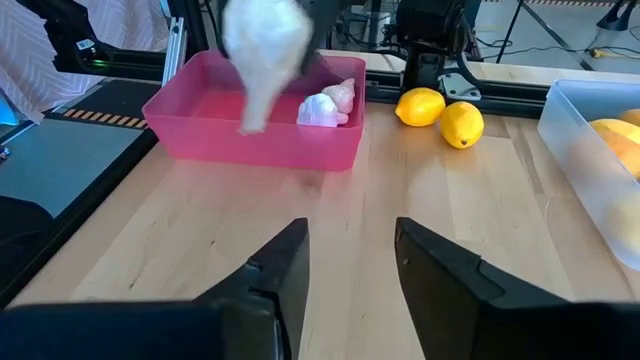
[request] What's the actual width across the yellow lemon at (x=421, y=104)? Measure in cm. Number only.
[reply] 5.7
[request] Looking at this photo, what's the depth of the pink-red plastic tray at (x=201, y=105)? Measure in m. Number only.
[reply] 0.500
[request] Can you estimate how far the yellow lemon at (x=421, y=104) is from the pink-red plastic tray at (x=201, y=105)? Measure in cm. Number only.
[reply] 32.5
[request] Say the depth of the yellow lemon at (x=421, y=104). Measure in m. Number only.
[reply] 0.436
